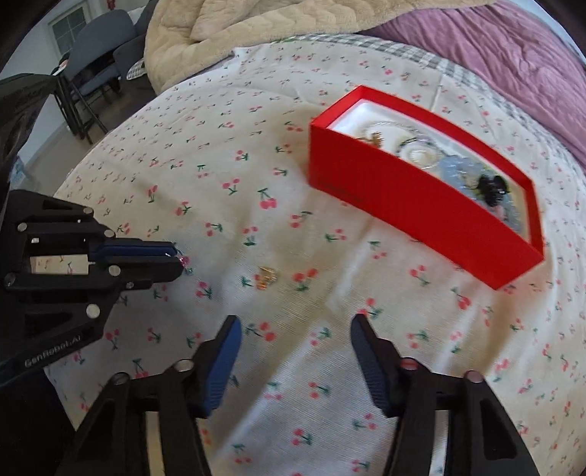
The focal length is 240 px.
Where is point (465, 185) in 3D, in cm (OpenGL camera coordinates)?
(12.1, 4.0, -13.0)

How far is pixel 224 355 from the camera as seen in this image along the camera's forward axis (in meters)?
0.083

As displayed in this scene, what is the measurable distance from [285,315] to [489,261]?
140mm

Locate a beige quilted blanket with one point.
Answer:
(257,25)

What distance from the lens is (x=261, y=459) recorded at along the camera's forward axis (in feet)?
0.272

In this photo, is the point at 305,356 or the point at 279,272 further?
the point at 279,272

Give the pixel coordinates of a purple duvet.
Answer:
(505, 44)

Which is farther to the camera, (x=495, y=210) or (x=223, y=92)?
(x=223, y=92)

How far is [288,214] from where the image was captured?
0.538 ft

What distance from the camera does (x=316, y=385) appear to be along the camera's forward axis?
0.108m

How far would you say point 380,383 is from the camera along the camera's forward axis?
0.066 meters

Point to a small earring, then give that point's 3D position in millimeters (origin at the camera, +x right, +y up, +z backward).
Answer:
[188,271], at (-70, -21, -145)

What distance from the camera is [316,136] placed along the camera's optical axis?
139mm

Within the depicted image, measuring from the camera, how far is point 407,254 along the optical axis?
5.60 inches

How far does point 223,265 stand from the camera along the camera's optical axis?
146 millimetres

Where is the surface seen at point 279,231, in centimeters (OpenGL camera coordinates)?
(-0.9, 0.4, -15.7)

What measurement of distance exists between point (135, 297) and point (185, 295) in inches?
1.68

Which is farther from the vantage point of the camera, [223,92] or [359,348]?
[223,92]

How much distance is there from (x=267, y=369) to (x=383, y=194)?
0.127 metres
